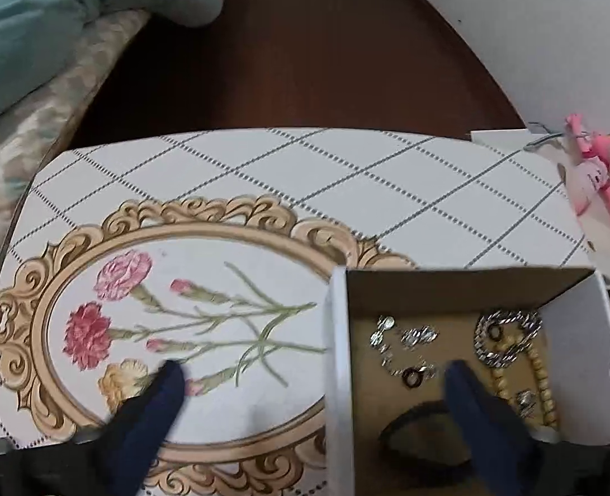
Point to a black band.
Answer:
(422,440)

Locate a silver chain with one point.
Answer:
(506, 339)

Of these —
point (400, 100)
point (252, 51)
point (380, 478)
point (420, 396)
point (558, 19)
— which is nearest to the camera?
point (380, 478)

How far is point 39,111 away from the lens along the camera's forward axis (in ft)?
1.021

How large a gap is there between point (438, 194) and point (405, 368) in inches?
5.80

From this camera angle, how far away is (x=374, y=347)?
20.7 cm

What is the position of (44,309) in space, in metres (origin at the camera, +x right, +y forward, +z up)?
(-0.204, 0.208, -0.044)

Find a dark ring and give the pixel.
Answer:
(412, 377)

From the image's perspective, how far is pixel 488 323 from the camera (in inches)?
8.38

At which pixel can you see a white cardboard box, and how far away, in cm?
[339,389], 13.1 cm

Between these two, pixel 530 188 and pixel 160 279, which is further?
pixel 530 188

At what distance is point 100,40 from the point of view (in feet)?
1.408

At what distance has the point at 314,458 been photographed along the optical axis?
0.574 ft

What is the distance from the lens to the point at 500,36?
906mm

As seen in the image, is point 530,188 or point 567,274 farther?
point 530,188

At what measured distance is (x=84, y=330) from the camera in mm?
203

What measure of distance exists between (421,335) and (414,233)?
0.079 metres

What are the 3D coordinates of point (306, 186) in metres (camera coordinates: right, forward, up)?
(0.001, 0.267, 0.048)

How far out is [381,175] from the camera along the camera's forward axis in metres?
0.276

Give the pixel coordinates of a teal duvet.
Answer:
(3, 31)

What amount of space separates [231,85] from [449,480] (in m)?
1.141

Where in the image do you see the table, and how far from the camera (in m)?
(255, 165), 0.276 m

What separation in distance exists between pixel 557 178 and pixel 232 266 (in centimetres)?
34.3
